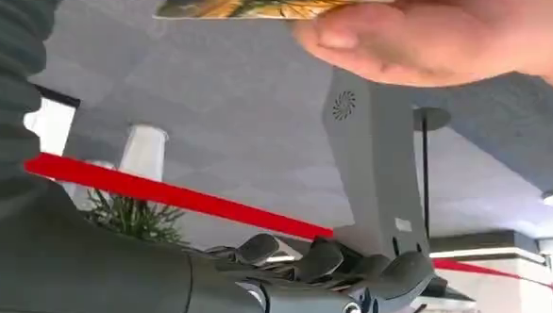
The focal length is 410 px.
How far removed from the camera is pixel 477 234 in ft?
16.108

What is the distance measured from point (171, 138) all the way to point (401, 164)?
2152mm

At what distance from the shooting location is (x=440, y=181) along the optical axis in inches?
128.94

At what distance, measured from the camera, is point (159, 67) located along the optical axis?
81.52 inches

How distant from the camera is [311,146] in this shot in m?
2.853

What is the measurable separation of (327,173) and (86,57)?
1.987 m

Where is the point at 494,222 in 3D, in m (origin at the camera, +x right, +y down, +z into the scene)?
(2.461, 0.738, 4.371)

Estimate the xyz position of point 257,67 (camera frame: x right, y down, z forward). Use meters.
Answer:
(-0.087, -0.425, 1.980)

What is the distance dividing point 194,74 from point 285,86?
1.497ft

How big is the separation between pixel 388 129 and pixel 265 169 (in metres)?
2.314

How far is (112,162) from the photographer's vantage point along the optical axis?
3614 mm

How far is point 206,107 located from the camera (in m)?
2.439

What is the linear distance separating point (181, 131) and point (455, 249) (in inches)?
152.98

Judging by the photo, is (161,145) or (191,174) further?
(191,174)

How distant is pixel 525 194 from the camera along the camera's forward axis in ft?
11.180

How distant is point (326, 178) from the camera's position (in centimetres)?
348.2

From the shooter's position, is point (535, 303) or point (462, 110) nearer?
point (462, 110)

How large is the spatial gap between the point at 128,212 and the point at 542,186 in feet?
10.281

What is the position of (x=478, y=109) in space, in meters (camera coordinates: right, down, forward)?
(1.099, -0.254, 2.133)

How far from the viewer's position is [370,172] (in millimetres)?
1016

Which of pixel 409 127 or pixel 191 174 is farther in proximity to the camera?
pixel 191 174

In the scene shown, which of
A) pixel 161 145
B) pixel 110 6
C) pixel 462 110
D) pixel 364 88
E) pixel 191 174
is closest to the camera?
pixel 364 88

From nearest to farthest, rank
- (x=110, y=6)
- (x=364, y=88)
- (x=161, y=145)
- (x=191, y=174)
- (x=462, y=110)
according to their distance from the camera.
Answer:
1. (x=364, y=88)
2. (x=110, y=6)
3. (x=462, y=110)
4. (x=161, y=145)
5. (x=191, y=174)
